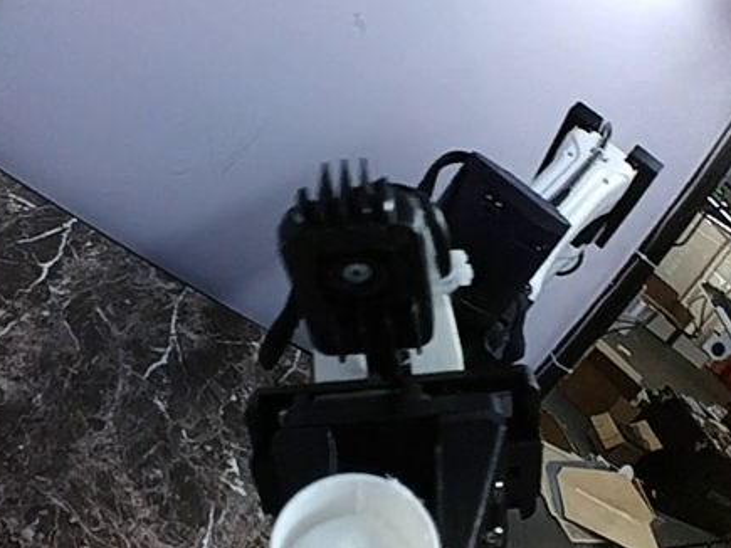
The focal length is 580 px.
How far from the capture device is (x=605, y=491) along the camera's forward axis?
2.829 ft

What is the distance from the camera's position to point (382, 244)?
0.14m

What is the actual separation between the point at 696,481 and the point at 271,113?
3.49 metres

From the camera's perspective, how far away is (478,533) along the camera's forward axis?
14.3cm

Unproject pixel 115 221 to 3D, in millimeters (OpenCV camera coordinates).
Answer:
(-351, -74, 756)

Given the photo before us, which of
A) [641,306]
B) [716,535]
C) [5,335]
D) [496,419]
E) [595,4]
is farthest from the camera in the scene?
[716,535]

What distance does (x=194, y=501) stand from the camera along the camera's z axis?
1.479ft

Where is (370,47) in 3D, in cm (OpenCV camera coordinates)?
(0.8, -27.5, 66.8)

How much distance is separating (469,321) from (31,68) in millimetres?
722

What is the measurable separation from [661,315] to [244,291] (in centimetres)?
62.3

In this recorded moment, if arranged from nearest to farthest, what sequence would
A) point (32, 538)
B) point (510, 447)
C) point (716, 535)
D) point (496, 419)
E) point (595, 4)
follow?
point (496, 419) → point (510, 447) → point (32, 538) → point (595, 4) → point (716, 535)

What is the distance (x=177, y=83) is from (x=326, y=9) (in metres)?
0.21

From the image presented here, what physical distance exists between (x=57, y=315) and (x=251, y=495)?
0.860 ft

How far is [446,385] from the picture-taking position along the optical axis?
194 millimetres

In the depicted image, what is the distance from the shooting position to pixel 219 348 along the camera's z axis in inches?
25.69

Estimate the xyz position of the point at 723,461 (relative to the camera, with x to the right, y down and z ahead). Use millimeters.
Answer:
(2205, 1143, 2953)

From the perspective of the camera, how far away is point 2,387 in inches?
16.22

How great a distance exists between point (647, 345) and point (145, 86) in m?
4.78

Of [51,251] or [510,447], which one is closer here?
[510,447]

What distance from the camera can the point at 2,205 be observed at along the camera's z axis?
1.959 ft

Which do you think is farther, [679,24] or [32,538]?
[679,24]

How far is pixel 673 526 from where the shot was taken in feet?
9.84

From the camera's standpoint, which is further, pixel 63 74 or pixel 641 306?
pixel 641 306
